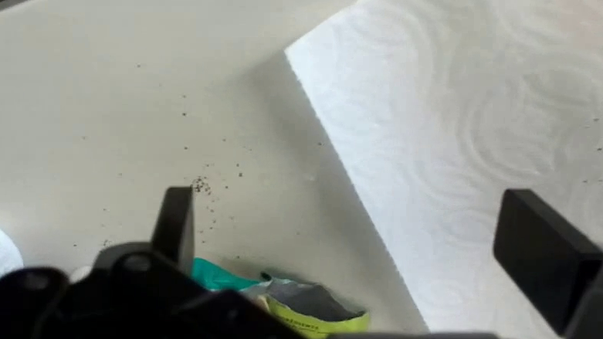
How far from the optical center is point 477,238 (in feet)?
0.885

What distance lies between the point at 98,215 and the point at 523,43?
20.5cm

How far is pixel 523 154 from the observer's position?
24.8 centimetres

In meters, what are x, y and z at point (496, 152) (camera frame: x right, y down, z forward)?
(0.081, -0.007, 0.248)

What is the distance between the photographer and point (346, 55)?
22.0 cm

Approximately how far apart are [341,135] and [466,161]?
0.186 feet

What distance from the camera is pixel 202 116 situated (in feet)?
0.806

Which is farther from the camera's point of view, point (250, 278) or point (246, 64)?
point (250, 278)

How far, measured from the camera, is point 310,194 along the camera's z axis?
0.264 m

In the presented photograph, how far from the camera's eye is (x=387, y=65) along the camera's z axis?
0.228 m

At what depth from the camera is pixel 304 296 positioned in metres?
0.291

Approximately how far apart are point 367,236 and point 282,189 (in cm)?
4.7

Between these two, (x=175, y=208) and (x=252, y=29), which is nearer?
(x=175, y=208)

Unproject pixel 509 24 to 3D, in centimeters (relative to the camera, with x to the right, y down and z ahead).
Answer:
(7.7, -5.4, 22.0)

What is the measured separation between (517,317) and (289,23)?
18.1 cm

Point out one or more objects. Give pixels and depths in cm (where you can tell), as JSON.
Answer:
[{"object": "green wrapper", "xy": [322, 325]}, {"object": "flat white paper towel", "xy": [512, 108], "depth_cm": 23.7}]

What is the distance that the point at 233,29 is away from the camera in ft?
0.739

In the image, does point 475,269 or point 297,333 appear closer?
point 297,333
